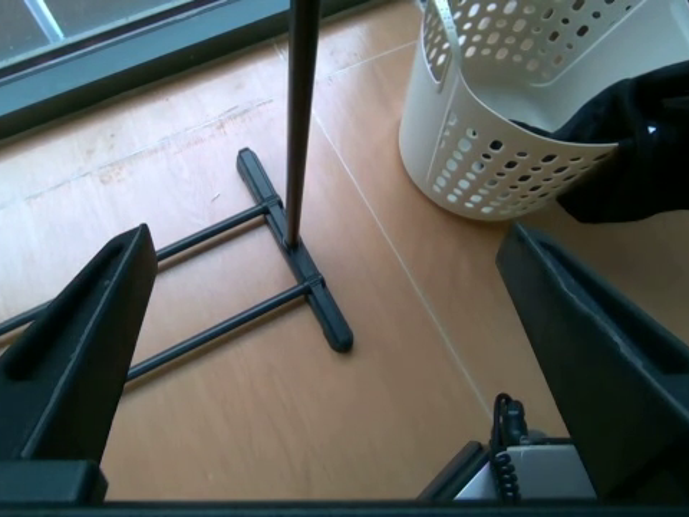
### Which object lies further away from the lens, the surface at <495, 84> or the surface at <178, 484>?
The surface at <495, 84>.

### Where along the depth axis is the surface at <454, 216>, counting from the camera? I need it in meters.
0.888 m.

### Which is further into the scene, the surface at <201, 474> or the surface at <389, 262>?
The surface at <389, 262>.

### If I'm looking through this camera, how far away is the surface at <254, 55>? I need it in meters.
0.928 m.

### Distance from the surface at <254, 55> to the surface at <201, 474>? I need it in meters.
0.780 m.

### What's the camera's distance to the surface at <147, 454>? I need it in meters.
0.686 m.

